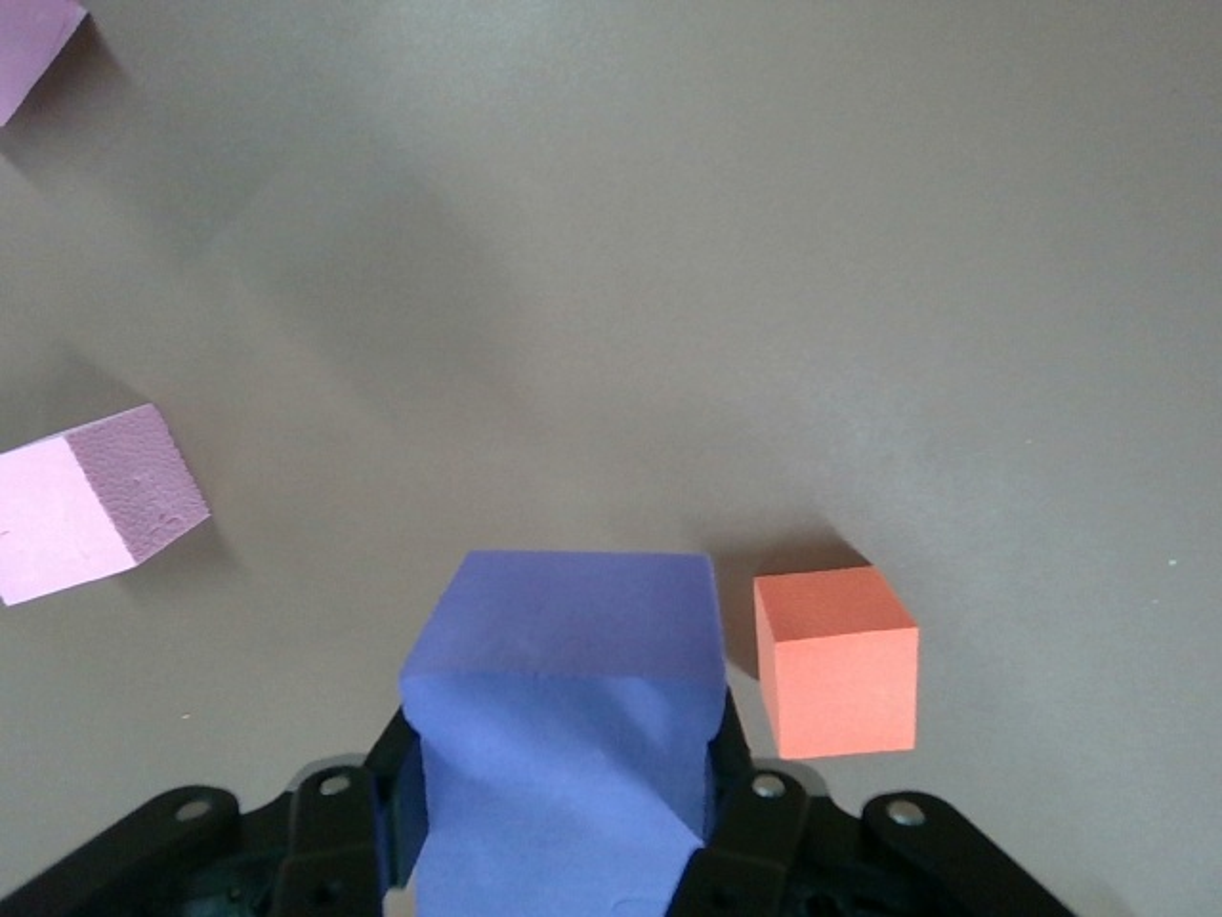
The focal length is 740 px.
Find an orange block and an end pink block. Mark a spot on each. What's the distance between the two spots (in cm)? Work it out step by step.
Orange block: at (837, 635), depth: about 31.0 cm
End pink block: at (100, 495), depth: about 29.7 cm
Gap in the image plane: about 30.7 cm
Depth gap = 31.0 - 29.7 = 1.3 cm
Straight-line distance = sqrt(gap in the image plane^2 + depth gap^2) = sqrt(30.7^2 + 1.3^2) = 30.7 cm
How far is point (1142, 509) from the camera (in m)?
0.354
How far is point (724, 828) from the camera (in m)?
0.102
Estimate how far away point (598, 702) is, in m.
0.128
